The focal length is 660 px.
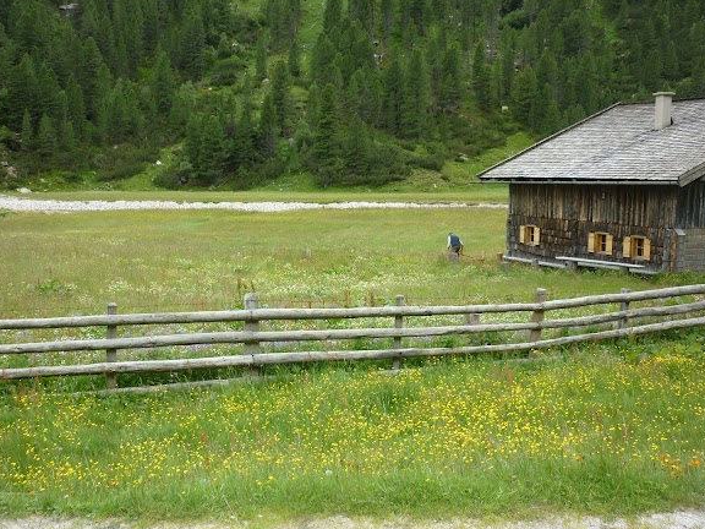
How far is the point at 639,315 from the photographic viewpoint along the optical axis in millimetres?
14085

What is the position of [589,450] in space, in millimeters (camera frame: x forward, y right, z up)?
(8312, 2986, -2338)

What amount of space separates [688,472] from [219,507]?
5.39 m

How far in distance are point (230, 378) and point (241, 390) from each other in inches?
19.2

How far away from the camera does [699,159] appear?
25460mm

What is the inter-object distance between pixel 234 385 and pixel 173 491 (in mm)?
4100

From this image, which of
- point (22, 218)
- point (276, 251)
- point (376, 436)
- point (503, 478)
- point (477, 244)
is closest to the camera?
point (503, 478)

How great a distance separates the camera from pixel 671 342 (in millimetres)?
14467

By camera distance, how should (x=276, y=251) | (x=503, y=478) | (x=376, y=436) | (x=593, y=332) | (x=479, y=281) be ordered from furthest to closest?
(x=276, y=251), (x=479, y=281), (x=593, y=332), (x=376, y=436), (x=503, y=478)

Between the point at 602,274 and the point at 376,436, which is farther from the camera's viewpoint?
the point at 602,274

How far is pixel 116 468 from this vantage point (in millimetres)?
8212

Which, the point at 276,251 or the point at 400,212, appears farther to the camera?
the point at 400,212

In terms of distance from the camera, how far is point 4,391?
1089cm

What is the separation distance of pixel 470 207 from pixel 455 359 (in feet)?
166

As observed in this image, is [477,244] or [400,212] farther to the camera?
[400,212]

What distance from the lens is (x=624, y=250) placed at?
2804 cm

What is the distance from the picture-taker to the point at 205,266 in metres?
27.4

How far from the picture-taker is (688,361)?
41.6 ft

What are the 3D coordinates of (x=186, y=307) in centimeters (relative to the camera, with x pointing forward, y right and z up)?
(1775, -449, -118)

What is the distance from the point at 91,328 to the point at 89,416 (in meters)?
5.54

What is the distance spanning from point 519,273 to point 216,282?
12.9m

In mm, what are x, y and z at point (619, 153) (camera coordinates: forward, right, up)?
(29183, 11833, 4901)

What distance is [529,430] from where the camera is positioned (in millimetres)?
9128
